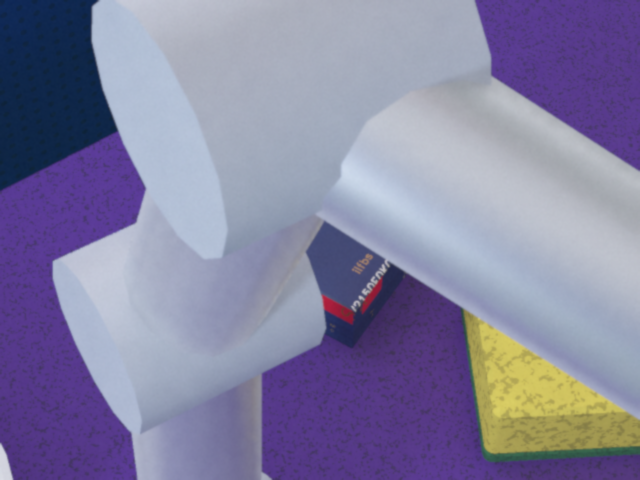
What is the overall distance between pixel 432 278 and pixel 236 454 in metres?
0.20

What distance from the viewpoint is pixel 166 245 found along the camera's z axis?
1.192ft

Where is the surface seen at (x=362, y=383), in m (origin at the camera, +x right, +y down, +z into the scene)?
(0.017, 0.057, 0.647)

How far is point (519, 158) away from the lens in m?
0.29

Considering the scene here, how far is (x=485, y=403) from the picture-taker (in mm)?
615

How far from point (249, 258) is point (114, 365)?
0.299ft

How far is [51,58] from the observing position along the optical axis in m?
0.97

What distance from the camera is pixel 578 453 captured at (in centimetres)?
62.6

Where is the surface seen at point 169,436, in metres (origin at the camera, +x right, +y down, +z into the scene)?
(-0.043, 0.057, 0.470)

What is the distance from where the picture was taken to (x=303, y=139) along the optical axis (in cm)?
28.3

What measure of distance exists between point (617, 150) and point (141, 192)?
0.21 m

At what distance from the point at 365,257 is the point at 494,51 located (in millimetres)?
155

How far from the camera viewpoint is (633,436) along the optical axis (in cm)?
61.8

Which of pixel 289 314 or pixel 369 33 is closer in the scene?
pixel 369 33

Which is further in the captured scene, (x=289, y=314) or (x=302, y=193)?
(x=289, y=314)

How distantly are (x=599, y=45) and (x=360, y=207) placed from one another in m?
0.49

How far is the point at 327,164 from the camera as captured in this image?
289 millimetres

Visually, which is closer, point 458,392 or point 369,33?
point 369,33

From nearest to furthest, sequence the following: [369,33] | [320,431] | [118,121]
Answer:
1. [369,33]
2. [118,121]
3. [320,431]

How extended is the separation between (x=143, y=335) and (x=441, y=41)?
15.5cm

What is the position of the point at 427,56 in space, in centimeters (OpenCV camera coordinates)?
(1.9, -3.3, 29.0)

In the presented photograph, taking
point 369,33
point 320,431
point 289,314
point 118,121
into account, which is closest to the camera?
point 369,33

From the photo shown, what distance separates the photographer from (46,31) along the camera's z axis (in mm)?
953
